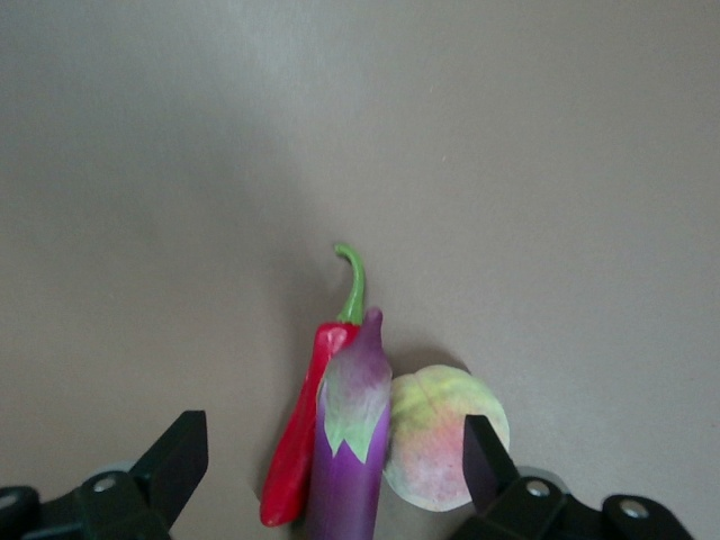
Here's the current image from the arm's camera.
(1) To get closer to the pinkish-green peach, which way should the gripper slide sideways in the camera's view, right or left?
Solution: right
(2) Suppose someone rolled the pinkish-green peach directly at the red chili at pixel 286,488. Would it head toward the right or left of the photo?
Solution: left
